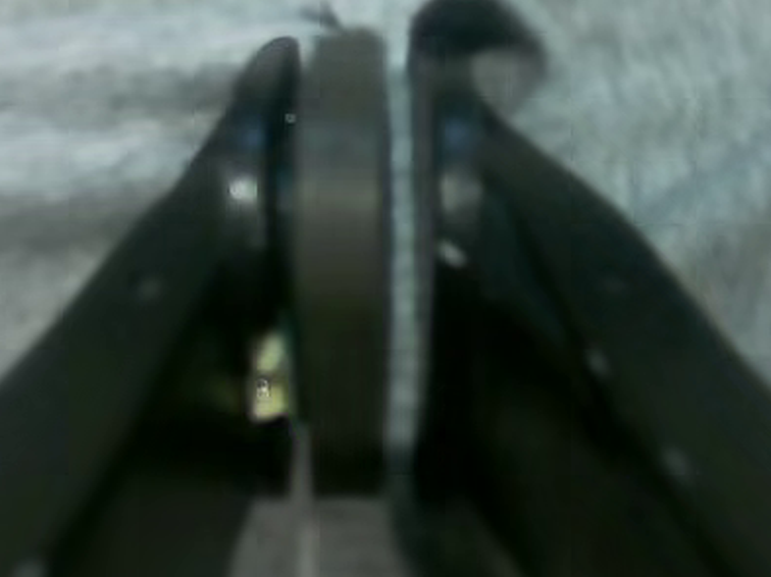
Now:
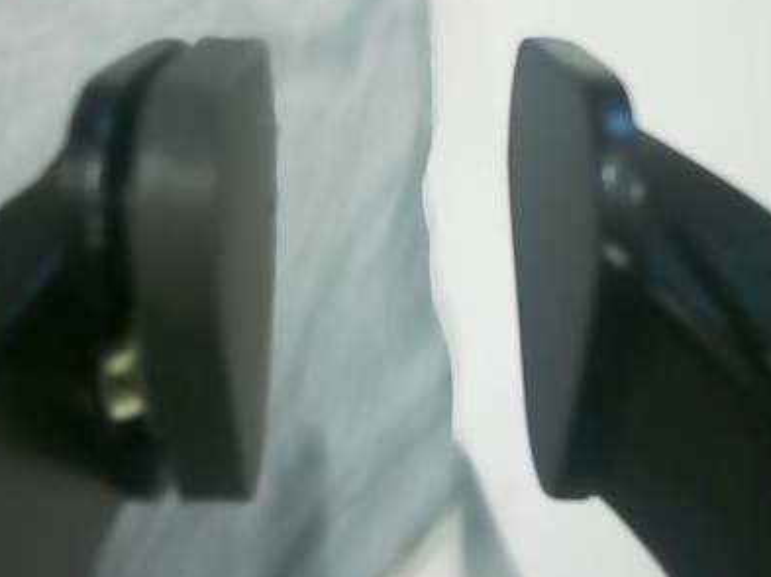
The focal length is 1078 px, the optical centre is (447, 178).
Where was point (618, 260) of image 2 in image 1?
on the gripper
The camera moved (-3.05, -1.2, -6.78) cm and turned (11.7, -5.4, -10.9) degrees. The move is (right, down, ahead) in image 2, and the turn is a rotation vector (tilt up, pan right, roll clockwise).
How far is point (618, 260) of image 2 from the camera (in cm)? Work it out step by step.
In image 1: it moves with the camera, so can't triangulate
Estimated depth ≈ 8.5 cm
